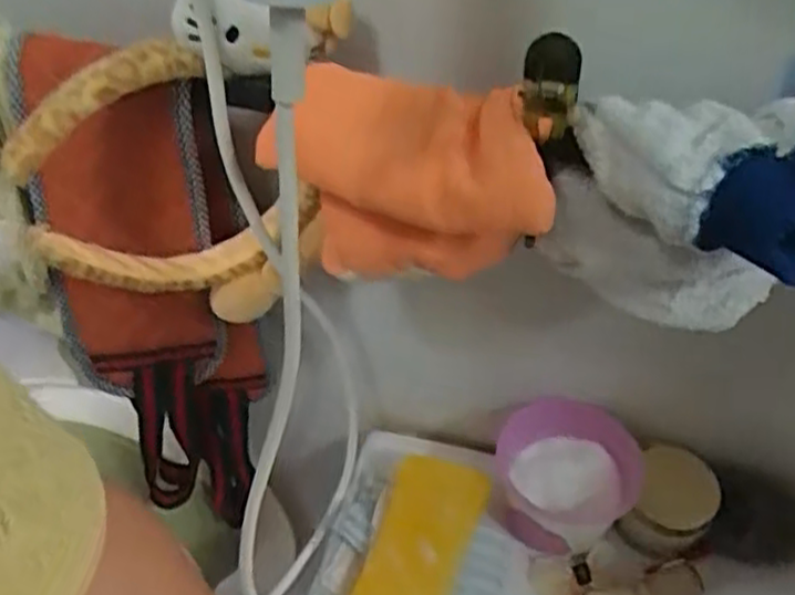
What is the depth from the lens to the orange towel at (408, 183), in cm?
37.1
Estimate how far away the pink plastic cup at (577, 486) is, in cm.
54.1
